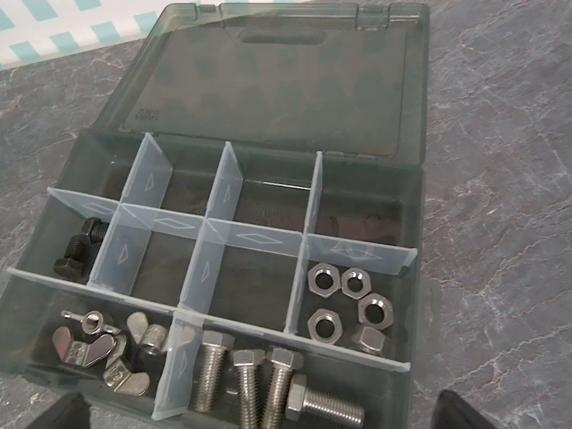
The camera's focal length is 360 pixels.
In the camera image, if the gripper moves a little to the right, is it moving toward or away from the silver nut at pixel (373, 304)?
toward
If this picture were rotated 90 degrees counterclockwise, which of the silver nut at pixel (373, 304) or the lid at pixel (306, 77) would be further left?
the lid
